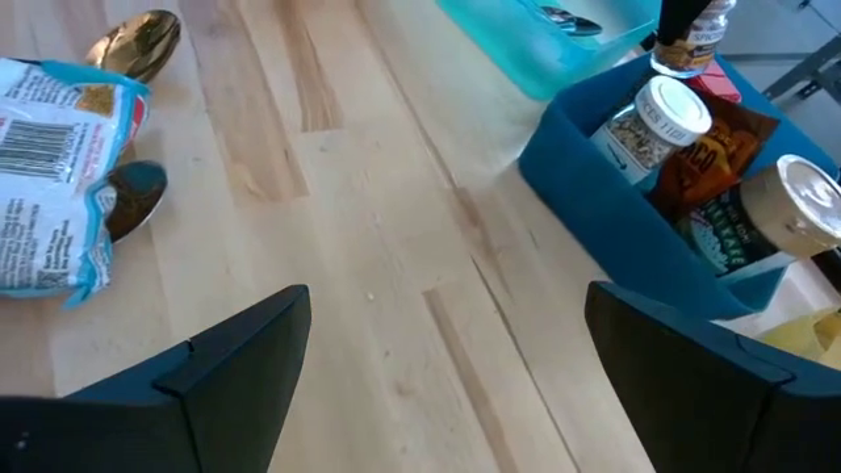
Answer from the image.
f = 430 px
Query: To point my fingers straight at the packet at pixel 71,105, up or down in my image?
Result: up
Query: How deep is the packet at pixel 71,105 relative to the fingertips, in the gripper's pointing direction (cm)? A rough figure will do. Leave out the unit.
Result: 11
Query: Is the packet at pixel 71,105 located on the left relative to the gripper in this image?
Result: yep
